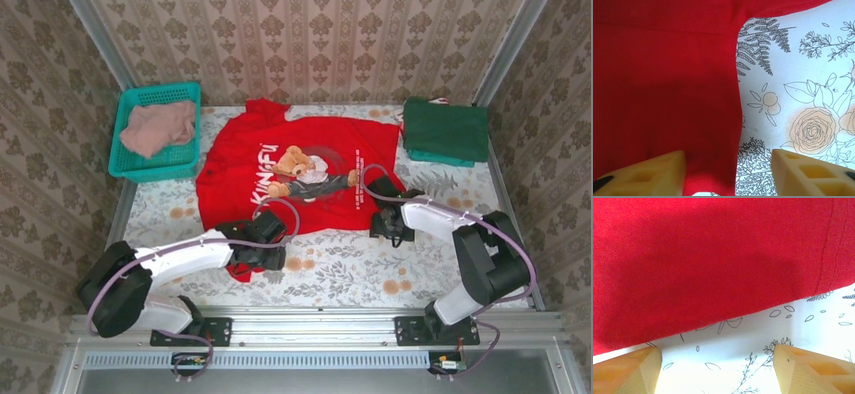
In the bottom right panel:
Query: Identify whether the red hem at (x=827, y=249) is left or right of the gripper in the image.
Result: right
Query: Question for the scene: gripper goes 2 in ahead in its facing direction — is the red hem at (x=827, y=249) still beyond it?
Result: No
